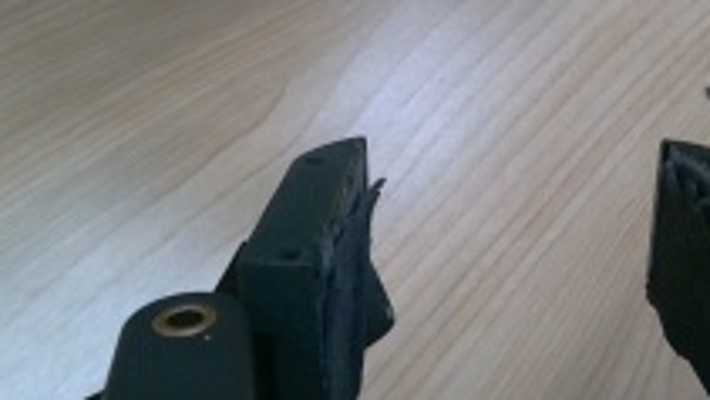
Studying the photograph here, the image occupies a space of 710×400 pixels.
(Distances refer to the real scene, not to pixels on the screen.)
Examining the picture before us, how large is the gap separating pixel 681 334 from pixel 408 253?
0.303ft

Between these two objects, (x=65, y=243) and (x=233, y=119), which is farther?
(x=233, y=119)

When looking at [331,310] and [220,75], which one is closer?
[331,310]

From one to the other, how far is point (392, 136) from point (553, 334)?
6.6 cm

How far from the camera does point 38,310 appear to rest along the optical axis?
16.0cm

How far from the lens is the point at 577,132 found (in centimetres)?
20.7

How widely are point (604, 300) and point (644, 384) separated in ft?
0.076

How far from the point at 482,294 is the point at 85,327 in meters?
0.090

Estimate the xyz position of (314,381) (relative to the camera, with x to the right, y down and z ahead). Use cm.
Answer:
(-0.4, 1.9, 7.9)

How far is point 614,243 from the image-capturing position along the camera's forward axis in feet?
0.637

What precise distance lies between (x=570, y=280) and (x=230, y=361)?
0.449 feet

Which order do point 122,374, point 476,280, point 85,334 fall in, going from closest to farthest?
point 122,374
point 85,334
point 476,280

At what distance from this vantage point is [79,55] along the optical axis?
18.6cm

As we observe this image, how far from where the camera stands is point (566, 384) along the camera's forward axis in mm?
175

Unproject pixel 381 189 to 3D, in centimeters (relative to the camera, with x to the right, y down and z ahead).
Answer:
(0.7, -0.3, 18.7)

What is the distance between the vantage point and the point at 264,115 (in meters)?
0.189

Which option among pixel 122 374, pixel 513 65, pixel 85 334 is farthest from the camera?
pixel 513 65

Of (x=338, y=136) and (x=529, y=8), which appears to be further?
(x=529, y=8)

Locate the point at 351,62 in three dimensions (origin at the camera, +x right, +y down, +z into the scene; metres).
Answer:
(0.000, -0.038, 0.201)

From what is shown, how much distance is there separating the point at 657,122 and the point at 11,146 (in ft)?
0.576

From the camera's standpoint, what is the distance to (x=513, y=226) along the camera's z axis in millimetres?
190

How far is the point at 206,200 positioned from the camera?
6.95 inches

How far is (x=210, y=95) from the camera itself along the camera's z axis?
188 mm
